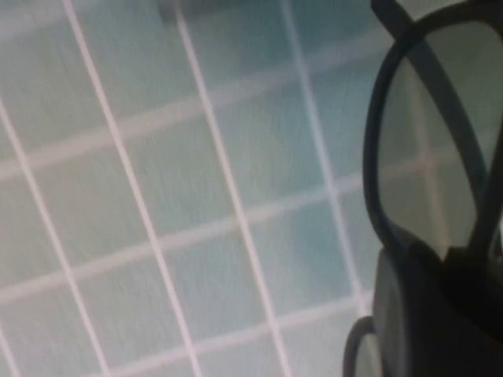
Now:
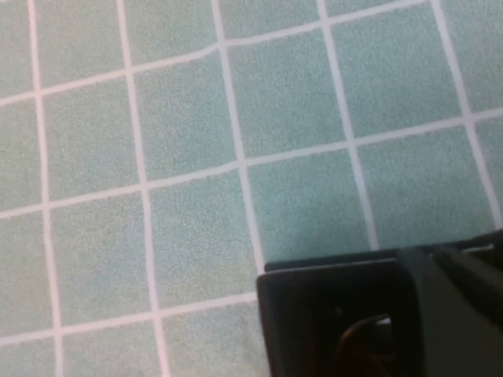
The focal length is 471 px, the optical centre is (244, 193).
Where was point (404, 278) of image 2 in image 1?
on the gripper
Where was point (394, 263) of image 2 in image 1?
on the gripper
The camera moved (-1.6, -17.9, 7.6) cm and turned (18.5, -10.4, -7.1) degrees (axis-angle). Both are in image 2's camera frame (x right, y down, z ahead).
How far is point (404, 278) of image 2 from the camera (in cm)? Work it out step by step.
Match in image 1: it moves with the camera, so can't triangulate
Depth by eye ≈ 10.9 cm
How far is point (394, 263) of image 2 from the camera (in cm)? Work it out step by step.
Match in image 1: it moves with the camera, so can't triangulate
Depth by eye ≈ 11.8 cm
